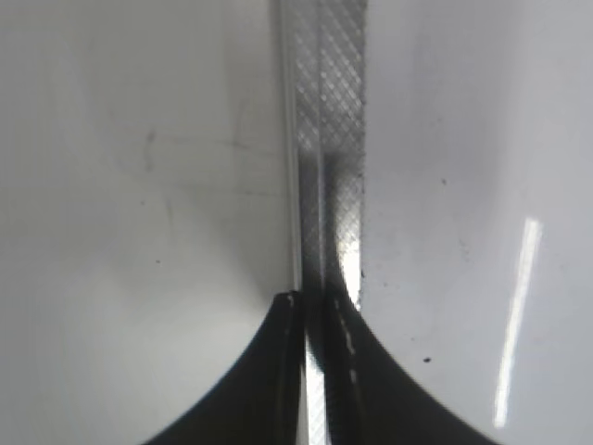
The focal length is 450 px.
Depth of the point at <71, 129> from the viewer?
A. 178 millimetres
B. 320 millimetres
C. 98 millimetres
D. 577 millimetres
C
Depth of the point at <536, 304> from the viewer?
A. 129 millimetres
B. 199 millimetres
A
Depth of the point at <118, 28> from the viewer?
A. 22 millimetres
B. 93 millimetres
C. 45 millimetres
B
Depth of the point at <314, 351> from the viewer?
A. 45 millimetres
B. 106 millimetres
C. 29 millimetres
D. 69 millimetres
B
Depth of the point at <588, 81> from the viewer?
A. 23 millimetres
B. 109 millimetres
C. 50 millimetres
B
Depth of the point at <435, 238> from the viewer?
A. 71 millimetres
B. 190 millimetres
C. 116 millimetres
C
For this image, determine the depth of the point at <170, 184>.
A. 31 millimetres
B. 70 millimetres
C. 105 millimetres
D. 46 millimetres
C
